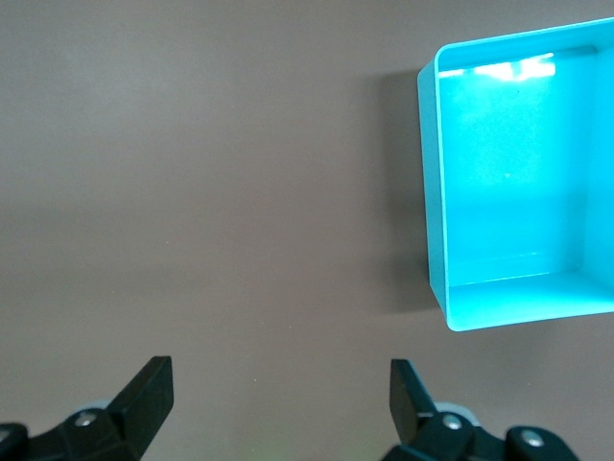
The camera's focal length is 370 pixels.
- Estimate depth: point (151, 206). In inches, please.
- About 20.1 inches.
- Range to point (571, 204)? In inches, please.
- 19.7 inches.
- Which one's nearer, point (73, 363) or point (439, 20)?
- Going with point (439, 20).
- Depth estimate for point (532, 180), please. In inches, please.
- Depth: 19.5 inches.
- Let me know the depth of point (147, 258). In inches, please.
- The camera is 20.9 inches from point (147, 258).
